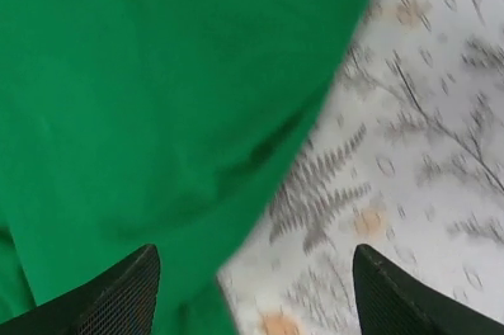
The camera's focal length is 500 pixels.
What is the separation between the fingertips and the green cloth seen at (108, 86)?
A) 70 millimeters
B) 138 millimeters
B)
